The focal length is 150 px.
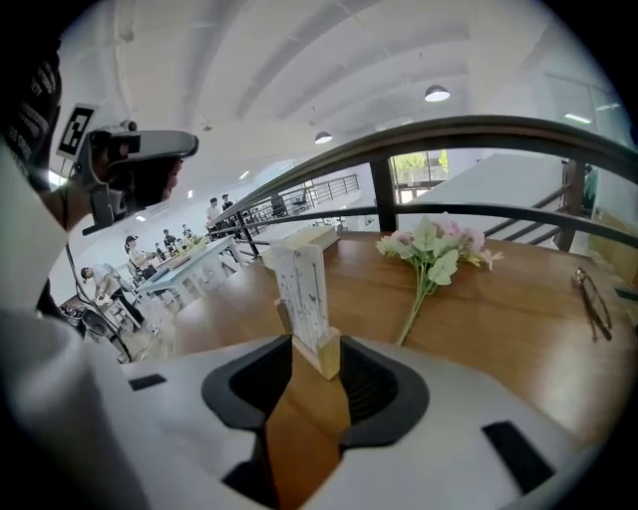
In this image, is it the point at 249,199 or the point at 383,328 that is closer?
the point at 383,328

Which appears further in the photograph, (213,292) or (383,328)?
(213,292)

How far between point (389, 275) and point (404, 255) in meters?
0.048

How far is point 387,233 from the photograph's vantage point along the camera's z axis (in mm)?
419

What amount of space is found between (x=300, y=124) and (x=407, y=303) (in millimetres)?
6053

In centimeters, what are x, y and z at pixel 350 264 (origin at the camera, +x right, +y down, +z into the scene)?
(7.0, 1.0, 33.2)

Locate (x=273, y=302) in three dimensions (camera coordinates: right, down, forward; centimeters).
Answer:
(-9.3, 8.7, 29.4)

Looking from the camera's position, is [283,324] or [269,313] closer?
[283,324]

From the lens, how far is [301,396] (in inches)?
5.06

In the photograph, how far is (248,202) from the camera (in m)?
1.046

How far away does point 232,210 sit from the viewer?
4.381ft

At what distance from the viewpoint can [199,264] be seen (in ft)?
3.256

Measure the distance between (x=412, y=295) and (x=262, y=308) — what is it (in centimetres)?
27.1

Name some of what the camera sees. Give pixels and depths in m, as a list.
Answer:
- card stand [307, 298]: 0.137 m

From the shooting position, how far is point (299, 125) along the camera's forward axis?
402.8 centimetres

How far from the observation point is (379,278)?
0.855ft

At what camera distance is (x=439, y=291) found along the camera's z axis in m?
0.187

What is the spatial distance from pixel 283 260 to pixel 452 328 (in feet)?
0.689
